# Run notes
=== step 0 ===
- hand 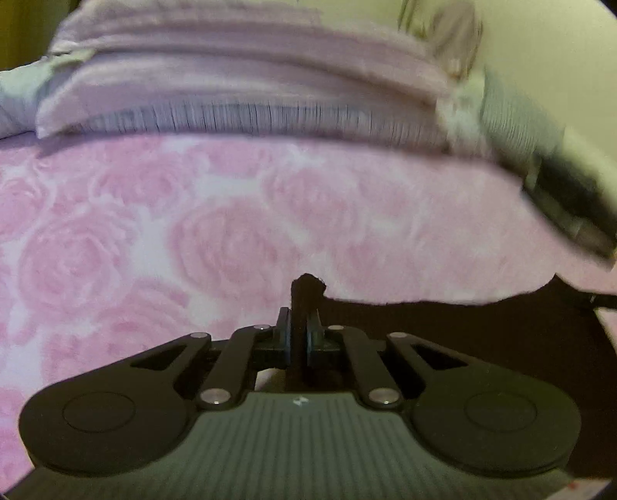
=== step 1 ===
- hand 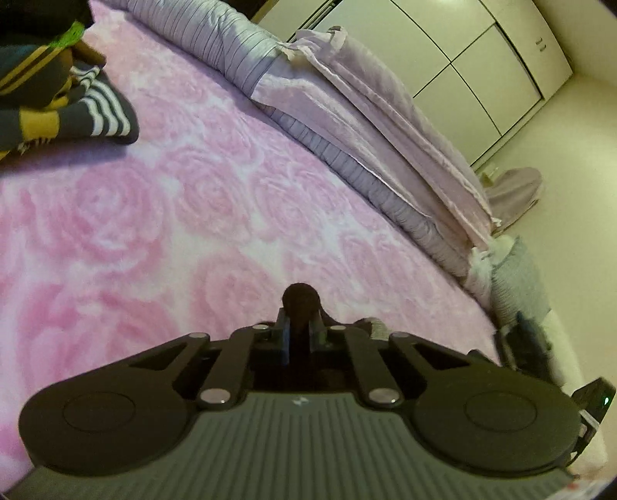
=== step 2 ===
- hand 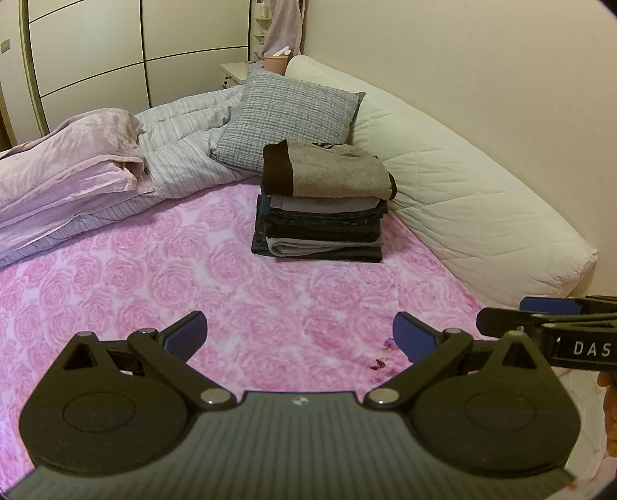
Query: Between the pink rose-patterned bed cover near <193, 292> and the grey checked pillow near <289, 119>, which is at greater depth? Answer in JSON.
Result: {"estimate": "grey checked pillow"}
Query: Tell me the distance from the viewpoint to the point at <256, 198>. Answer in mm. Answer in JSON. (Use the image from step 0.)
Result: {"estimate_mm": 308}
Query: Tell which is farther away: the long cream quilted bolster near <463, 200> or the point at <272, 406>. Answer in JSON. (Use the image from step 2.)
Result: {"estimate": "long cream quilted bolster near <463, 200>"}
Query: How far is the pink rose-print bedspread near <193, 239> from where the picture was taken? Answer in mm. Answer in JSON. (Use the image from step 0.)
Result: {"estimate_mm": 237}
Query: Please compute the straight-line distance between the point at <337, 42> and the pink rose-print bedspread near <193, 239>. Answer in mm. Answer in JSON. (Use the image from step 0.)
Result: {"estimate_mm": 379}
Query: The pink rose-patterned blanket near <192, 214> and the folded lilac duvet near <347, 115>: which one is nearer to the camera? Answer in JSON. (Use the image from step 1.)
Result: {"estimate": "pink rose-patterned blanket"}
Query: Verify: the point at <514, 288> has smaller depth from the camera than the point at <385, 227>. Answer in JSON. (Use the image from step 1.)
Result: {"estimate": false}
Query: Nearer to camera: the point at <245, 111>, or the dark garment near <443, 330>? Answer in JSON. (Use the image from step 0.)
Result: {"estimate": "dark garment near <443, 330>"}
